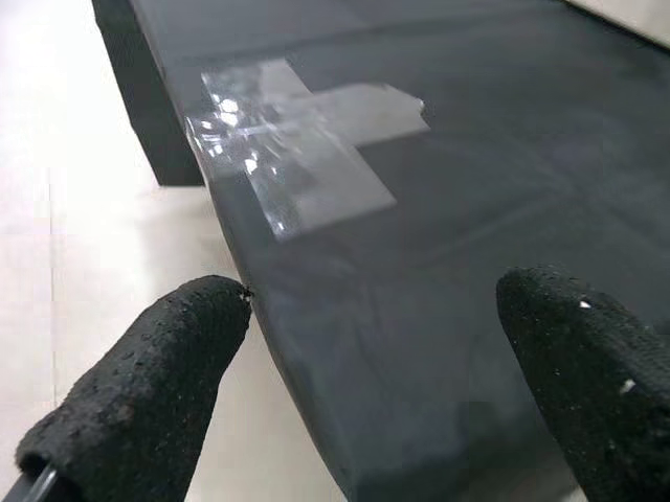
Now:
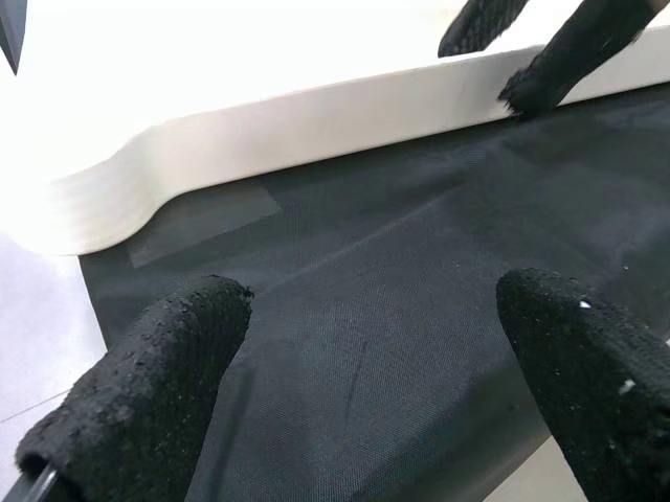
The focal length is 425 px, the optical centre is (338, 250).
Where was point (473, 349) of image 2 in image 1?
hidden
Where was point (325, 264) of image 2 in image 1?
[444, 257]
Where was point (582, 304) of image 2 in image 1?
on the gripper
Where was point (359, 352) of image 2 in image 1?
[479, 335]
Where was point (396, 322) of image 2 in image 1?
hidden
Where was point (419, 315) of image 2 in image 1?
hidden
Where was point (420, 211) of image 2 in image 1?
[530, 219]
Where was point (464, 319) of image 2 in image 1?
hidden
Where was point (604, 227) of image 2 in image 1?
out of view
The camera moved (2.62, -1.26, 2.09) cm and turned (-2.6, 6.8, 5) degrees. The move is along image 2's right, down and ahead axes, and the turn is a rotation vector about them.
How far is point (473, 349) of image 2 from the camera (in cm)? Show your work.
Same point in image 1: hidden, so can't triangulate
Depth ≈ 13.3 cm
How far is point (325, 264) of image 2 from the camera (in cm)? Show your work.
Same point in image 1: (444, 257)
Lens distortion: small
Without the rotation = (444, 257) rotated by (2.6, -6.8, -5) degrees = (391, 231)
Parallax in x = 391 - 325 = 66 px
Pixels from centre = 391 - 338 = 53 px
Depth = (focal length * move right - pixels from centre * move ahead) / parallax = (425 * 2.62 - 53 * 2.09) / 66 = (1113.5 - 110.77) / 66 = 1002.73 / 66 = 15.2 cm
